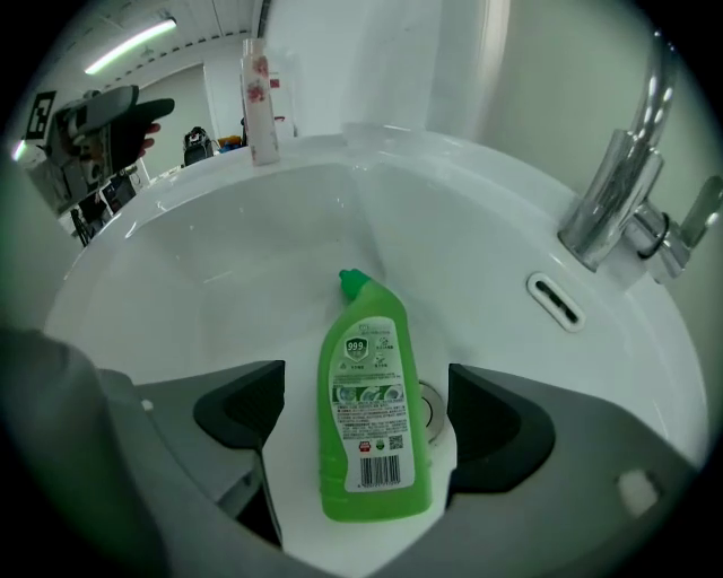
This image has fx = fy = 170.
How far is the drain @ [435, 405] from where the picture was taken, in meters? 0.137m
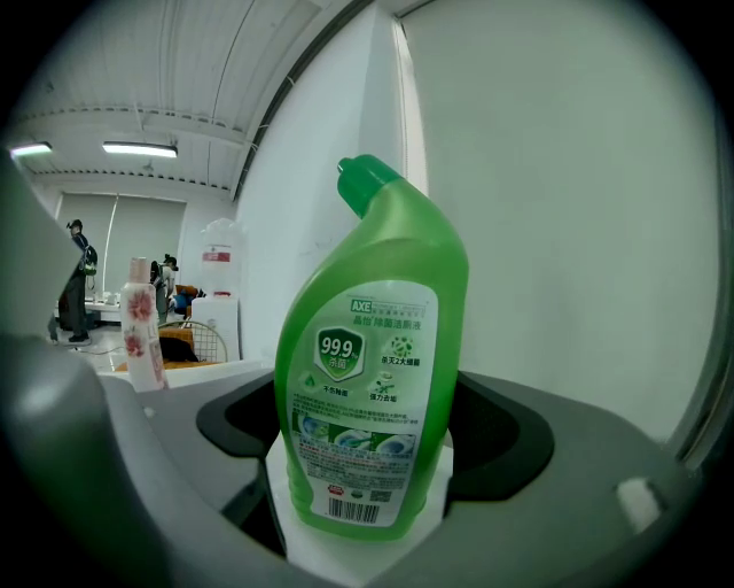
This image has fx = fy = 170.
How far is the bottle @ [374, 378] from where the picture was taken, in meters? 0.061m
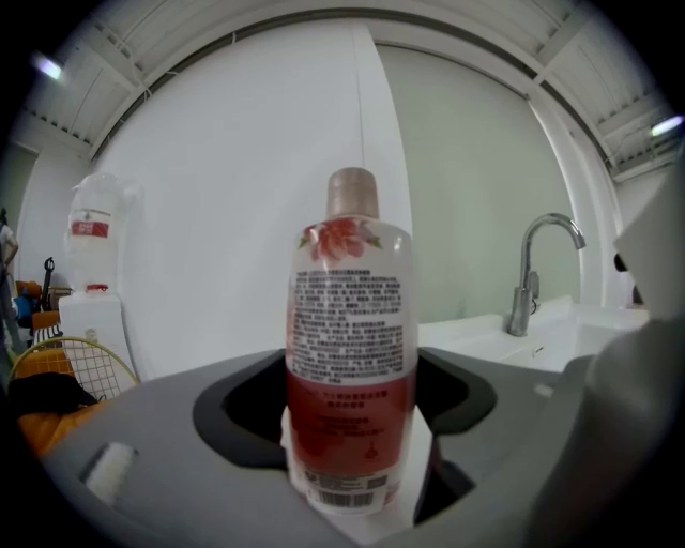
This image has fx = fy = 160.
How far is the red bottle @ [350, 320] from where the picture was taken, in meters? 0.071m
